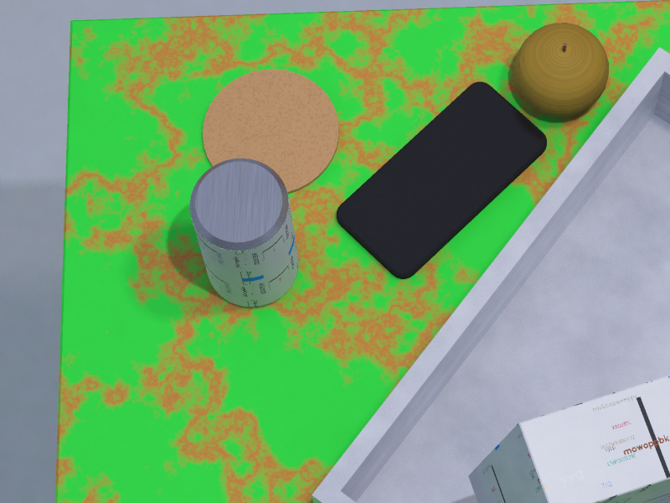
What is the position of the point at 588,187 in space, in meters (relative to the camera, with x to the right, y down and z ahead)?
(0.179, -0.045, 1.468)

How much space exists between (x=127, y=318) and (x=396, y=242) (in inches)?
7.83

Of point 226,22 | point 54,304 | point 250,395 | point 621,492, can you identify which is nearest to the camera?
point 621,492

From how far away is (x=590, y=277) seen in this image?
1.477m

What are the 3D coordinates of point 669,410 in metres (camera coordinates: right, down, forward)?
(0.194, 0.092, 1.208)

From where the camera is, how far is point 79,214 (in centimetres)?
151.4

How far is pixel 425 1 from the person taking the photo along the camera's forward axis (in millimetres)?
2614

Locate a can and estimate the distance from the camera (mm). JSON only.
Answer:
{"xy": [245, 231], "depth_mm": 1373}

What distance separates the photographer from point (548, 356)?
1.458 metres

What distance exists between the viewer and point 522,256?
1.412 metres

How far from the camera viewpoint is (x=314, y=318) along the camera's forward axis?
147.8 cm

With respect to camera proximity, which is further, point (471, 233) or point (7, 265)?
point (7, 265)

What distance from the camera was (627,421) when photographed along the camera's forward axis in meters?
1.203

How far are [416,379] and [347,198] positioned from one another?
178 millimetres

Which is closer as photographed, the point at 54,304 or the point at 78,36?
the point at 78,36

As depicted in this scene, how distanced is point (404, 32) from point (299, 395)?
291 mm

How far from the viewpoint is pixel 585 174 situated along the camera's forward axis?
4.696 ft

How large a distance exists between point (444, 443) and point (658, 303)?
182 millimetres
